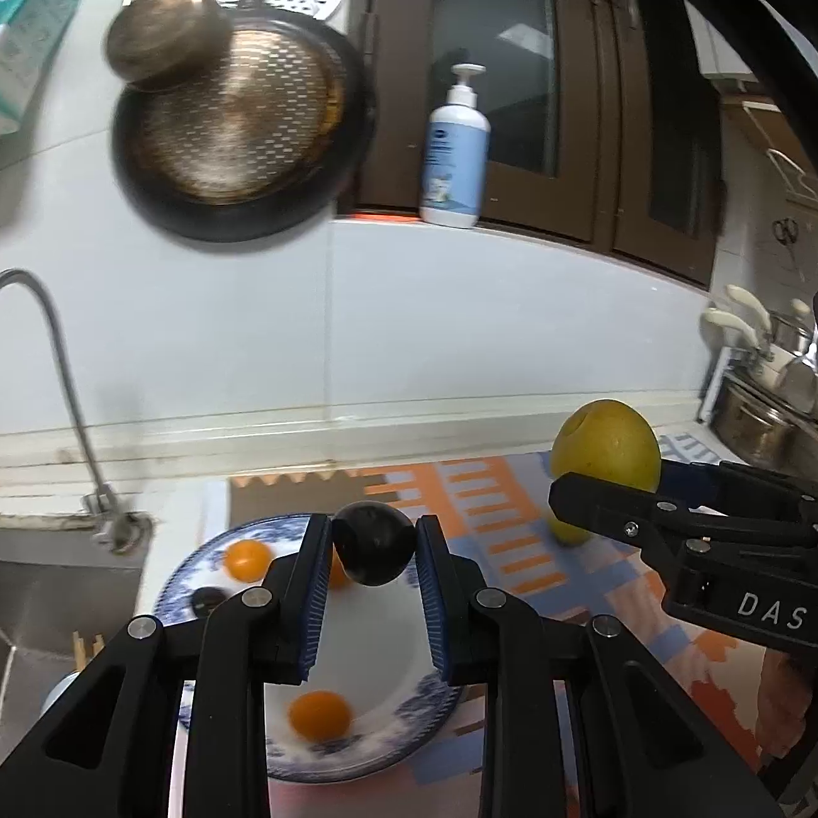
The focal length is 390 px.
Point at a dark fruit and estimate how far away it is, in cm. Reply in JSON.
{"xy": [372, 535], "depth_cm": 11.1}
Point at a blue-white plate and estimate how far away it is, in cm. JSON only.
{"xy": [375, 649], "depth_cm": 22.1}
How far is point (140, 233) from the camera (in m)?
0.258
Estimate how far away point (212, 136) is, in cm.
20.4
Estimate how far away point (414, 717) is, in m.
0.173
